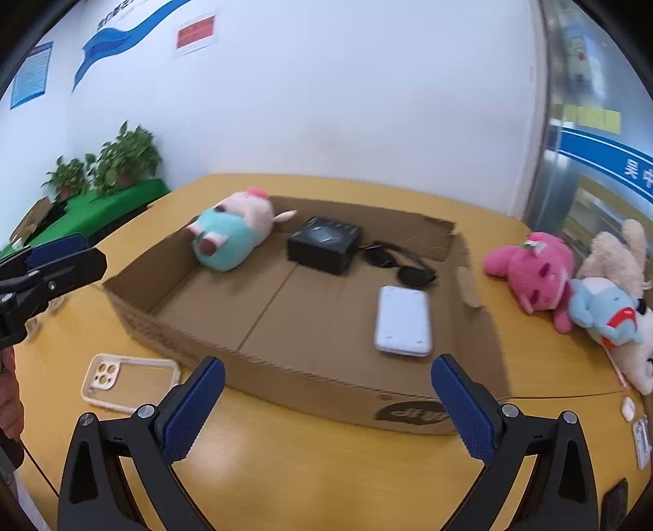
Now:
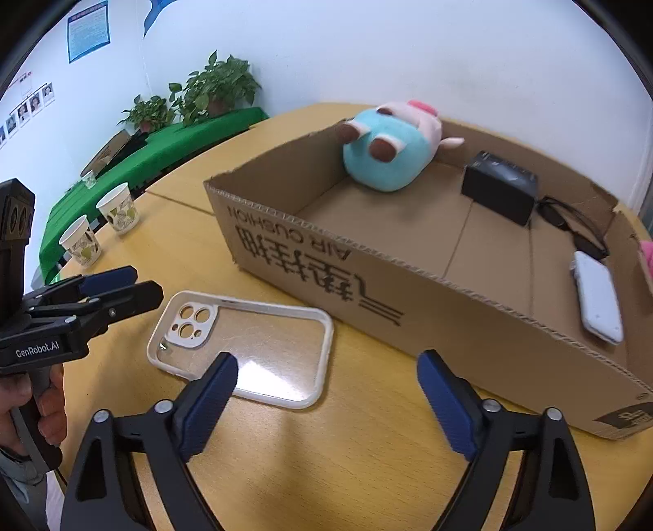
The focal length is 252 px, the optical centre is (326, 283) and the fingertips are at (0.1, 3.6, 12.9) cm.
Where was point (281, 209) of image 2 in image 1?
[142, 306]
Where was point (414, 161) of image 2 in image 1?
[239, 246]
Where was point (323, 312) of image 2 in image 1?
[173, 361]
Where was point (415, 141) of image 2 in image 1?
[237, 231]
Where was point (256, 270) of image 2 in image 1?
[138, 338]
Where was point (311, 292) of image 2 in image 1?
[166, 350]
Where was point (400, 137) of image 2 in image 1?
[224, 232]
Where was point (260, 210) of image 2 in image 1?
[130, 308]
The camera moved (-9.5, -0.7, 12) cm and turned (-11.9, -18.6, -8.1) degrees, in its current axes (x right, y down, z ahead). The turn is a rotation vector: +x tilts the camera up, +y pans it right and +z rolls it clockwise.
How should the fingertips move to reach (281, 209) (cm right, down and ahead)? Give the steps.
In image 1: (142, 306)
Lens distortion: too large to triangulate
Depth by eye ≈ 25.2 cm
Right of the camera ≈ -4.7 cm
Down from the camera ≈ -7.8 cm
Offset = (right, down, depth) - fingertips = (-4.7, -7.8, 25.2) - (0.1, 3.6, 12.9) = (-4.8, -11.4, 12.3) cm
Would the fingertips close on that exact spot? no
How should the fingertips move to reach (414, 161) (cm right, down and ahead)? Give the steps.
In image 1: (239, 246)
Lens distortion: too large to triangulate
Depth by eye ≈ 23.7 cm
Right of the camera ≈ 9.5 cm
Down from the camera ≈ -13.2 cm
Offset = (right, down, depth) - fingertips = (9.5, -13.2, 23.7) - (0.1, 3.6, 12.9) = (9.4, -16.8, 10.8) cm
Would the fingertips close on that exact spot? no
